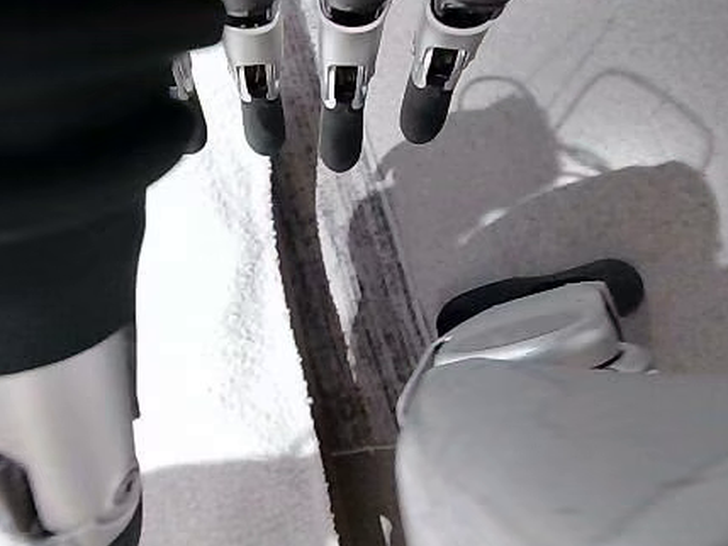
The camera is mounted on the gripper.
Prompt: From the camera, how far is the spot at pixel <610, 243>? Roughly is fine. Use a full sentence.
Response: From the lens, the spot at pixel <610, 243> is about 58 cm away.

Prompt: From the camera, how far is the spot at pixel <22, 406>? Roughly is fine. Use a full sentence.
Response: From the lens, the spot at pixel <22, 406> is about 6 cm away.

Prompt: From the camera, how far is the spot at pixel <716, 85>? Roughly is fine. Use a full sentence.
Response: From the lens, the spot at pixel <716, 85> is about 56 cm away.

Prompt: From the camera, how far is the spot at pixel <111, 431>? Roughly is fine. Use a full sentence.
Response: From the lens, the spot at pixel <111, 431> is about 7 cm away.

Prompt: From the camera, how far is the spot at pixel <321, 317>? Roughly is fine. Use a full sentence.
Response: From the lens, the spot at pixel <321, 317> is about 64 cm away.

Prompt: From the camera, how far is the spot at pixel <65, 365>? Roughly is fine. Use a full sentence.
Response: From the lens, the spot at pixel <65, 365> is about 6 cm away.

